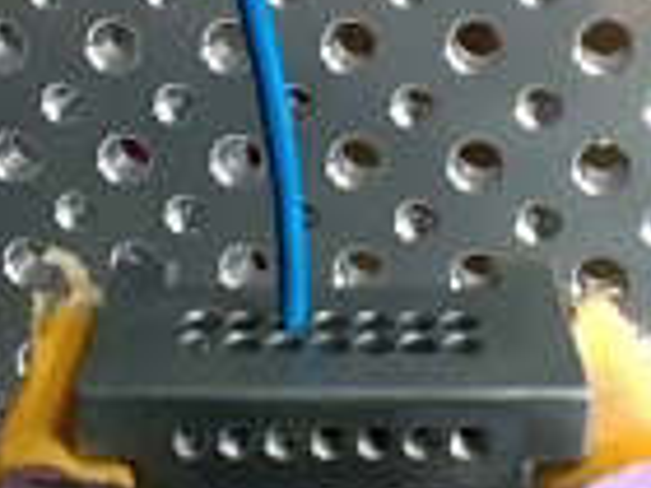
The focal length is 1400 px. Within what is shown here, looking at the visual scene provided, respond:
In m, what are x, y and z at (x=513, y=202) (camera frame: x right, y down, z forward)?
(0.031, -0.007, 0.229)

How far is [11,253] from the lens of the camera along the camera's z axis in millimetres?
249

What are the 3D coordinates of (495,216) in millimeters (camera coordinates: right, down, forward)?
(28, -5, 230)

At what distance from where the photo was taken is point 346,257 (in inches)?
9.42

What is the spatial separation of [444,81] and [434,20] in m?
0.010

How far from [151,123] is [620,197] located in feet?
0.257

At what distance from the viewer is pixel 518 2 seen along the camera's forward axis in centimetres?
21.6

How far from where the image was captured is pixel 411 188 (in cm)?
23.1

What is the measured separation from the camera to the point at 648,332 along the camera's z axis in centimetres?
23.7

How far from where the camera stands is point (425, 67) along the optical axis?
0.730ft

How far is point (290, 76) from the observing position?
0.227m

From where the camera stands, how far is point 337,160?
0.234 metres

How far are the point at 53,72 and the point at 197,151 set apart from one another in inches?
1.09

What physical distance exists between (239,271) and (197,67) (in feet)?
0.127

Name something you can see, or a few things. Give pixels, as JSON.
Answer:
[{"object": "black connector", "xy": [332, 369]}]
